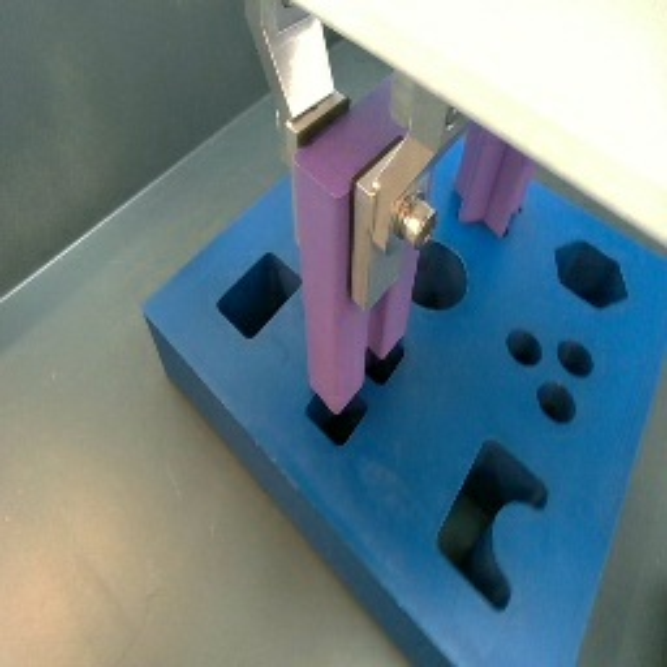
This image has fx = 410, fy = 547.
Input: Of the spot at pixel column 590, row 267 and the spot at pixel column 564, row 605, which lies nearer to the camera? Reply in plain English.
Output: The spot at pixel column 564, row 605, by the look of it.
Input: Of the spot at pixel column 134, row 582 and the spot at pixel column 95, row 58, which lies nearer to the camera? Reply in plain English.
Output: The spot at pixel column 134, row 582, by the look of it.
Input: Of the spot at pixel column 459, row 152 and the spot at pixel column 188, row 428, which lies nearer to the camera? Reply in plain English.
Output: The spot at pixel column 188, row 428, by the look of it.
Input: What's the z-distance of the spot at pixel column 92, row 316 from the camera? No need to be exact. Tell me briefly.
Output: I'd estimate 28 centimetres.
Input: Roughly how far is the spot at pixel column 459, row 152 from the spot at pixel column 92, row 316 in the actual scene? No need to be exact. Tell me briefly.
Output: About 27 centimetres apart.
